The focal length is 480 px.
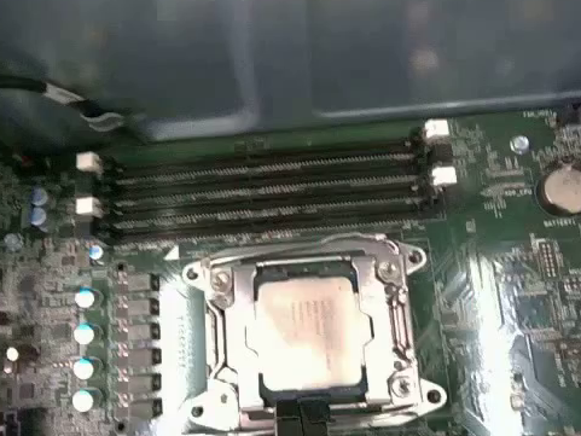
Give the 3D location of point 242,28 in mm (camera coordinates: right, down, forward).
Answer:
(-16, -60, 155)

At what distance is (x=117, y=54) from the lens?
16.5 centimetres

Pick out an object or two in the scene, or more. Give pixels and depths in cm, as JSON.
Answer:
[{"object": "motherboard", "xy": [515, 304], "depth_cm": 19.7}, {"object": "cpu", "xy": [308, 330], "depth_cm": 18.9}]

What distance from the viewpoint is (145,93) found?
0.624 feet

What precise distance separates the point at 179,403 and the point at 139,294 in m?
0.048

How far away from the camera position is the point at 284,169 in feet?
0.697

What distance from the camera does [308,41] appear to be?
0.535 feet

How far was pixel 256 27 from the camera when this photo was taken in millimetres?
154

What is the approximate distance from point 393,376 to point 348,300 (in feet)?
0.110

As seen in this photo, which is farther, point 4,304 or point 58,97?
point 4,304

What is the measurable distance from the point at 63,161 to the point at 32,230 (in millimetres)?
35

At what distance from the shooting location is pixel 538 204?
208 mm

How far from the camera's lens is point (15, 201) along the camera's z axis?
0.705 ft

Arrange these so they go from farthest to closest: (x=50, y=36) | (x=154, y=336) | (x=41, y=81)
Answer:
(x=154, y=336) > (x=41, y=81) > (x=50, y=36)

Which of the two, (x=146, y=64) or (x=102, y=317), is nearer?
(x=146, y=64)

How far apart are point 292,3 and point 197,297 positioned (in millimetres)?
119

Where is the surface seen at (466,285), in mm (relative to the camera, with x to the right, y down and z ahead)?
(73, 28, 199)

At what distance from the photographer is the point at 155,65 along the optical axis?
0.568ft
